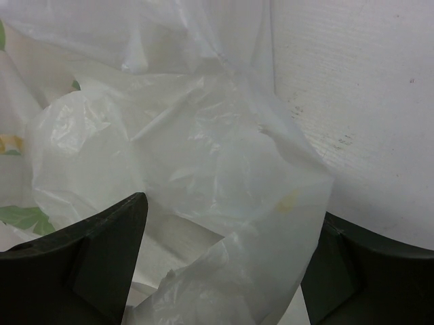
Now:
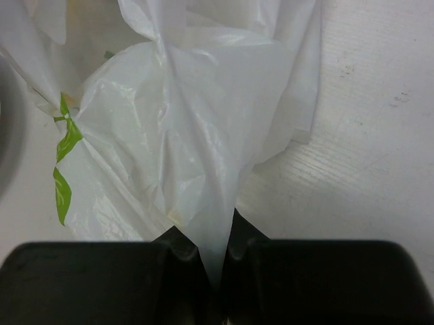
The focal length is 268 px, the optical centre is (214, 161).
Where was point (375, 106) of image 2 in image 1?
[321, 147]
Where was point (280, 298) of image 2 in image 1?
on the gripper
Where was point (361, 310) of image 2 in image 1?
on the gripper
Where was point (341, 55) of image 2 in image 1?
[292, 95]
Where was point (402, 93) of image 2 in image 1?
[346, 136]
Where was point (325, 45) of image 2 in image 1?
[278, 84]
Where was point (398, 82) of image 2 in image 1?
[342, 125]
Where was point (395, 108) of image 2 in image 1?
[338, 150]
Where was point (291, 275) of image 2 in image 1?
on the gripper
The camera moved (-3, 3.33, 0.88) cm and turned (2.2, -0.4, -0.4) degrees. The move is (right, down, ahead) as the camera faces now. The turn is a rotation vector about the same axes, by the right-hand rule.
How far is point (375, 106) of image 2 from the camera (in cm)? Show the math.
In image 1: (321, 147)
Lens distortion: small
Corrected for the turn = (321, 147) rotated by (-2.2, 0.4, 0.4) degrees = (323, 158)
Disparity in x = 323 - 375 = -52 px
Pixels from centre = 323 - 214 = 109 px
Depth = (focal length * move right - pixels from centre * move ahead) / disparity = (268 * (-3) - 109 * 0.88) / (-52) = (-804 - 95.92) / (-52) = -899.92 / (-52) = 17.3 cm
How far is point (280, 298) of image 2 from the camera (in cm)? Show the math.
In image 1: it moves with the camera, so can't triangulate
Depth by eye ≈ 2.9 cm
